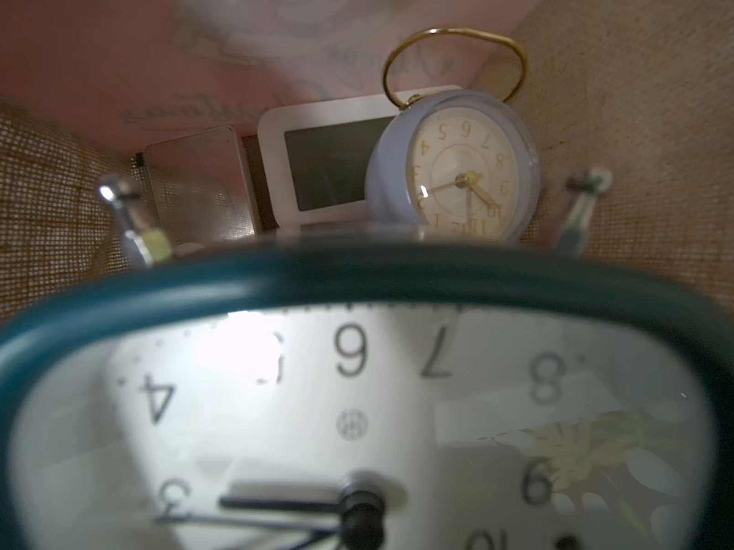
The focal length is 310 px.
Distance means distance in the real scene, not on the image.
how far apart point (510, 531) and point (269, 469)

About 0.049 metres apart.

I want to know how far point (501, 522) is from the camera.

Its depth is about 0.062 metres.

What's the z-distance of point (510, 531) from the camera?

Approximately 0.063 metres.

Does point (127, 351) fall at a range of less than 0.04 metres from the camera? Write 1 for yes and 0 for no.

0

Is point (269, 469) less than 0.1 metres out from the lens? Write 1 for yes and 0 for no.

1

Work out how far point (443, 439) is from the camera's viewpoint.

About 0.059 metres.

